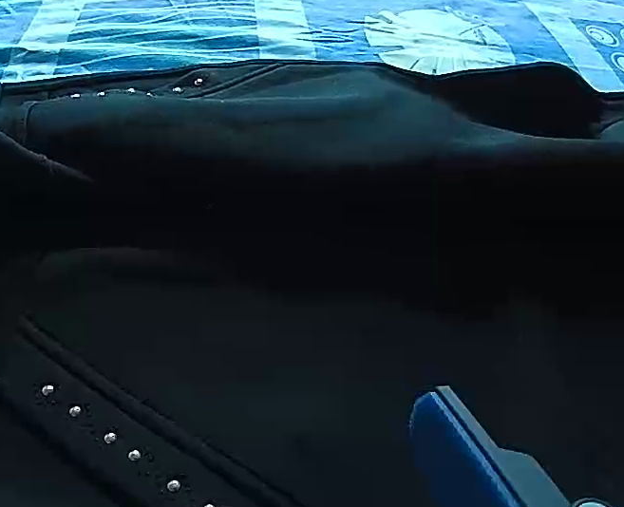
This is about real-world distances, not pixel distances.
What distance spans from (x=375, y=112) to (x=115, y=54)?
0.200 m

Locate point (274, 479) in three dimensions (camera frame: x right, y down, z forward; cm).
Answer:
(-1.0, 7.9, 19.5)

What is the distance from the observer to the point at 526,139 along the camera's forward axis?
0.934 feet

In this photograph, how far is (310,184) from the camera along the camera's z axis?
0.873 feet

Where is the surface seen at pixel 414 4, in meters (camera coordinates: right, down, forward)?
(0.097, -0.210, 0.468)

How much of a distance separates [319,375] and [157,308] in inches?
2.86

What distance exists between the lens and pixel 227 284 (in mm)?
249

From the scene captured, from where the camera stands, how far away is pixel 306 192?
0.874 feet

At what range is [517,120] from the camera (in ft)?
1.148

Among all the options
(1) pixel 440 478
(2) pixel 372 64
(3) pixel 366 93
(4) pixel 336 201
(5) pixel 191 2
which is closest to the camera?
(1) pixel 440 478

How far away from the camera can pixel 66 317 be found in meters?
0.225

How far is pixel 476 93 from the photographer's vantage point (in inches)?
14.04

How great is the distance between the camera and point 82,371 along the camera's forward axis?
21.2 centimetres

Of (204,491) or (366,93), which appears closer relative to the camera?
(204,491)

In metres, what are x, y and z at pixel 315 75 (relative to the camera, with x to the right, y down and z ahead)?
(0.005, -0.110, 0.353)

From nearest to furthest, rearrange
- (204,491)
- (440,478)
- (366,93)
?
(440,478) → (204,491) → (366,93)

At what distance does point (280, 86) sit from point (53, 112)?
137mm

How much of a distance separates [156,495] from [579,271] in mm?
228

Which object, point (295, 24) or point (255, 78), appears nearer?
point (255, 78)

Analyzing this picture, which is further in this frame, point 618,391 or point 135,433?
point 618,391

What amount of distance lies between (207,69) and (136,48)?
7.3cm

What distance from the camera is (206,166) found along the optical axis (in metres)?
0.262

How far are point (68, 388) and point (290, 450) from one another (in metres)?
0.088
